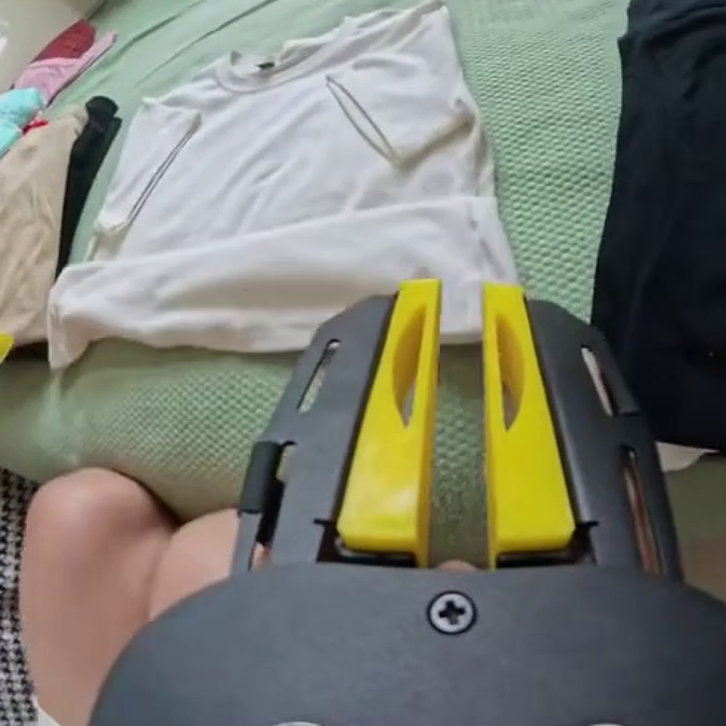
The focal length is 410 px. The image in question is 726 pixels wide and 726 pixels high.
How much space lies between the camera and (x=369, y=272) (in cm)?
27.6

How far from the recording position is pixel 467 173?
26.5cm

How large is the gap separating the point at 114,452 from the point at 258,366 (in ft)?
0.632

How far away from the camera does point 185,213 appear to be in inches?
15.13

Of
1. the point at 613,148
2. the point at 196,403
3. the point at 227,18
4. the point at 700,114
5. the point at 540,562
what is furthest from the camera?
the point at 227,18

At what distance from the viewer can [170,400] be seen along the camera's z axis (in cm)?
32.9

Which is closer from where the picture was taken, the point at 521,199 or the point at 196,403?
the point at 521,199

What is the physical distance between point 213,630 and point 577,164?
304 millimetres

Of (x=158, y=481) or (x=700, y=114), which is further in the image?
(x=158, y=481)

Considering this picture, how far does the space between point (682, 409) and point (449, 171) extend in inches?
8.67

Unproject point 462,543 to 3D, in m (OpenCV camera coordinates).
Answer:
(0.058, 0.117, 0.248)

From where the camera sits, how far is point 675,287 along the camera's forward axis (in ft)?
0.535

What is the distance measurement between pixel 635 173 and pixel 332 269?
215 mm

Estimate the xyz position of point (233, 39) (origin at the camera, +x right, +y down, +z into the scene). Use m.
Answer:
(-0.225, -0.465, 0.496)

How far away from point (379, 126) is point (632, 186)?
0.209 metres

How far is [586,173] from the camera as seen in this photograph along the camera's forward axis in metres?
0.232

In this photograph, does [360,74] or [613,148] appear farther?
[360,74]

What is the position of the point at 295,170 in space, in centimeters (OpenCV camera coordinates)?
(-6.4, -16.3, 33.6)

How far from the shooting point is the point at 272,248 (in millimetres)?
318

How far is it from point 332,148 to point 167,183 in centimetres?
21.2

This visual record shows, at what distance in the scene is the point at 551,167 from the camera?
0.244m

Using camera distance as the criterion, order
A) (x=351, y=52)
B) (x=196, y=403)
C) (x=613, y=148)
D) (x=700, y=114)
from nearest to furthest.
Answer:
(x=700, y=114)
(x=613, y=148)
(x=196, y=403)
(x=351, y=52)

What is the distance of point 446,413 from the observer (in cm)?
23.8
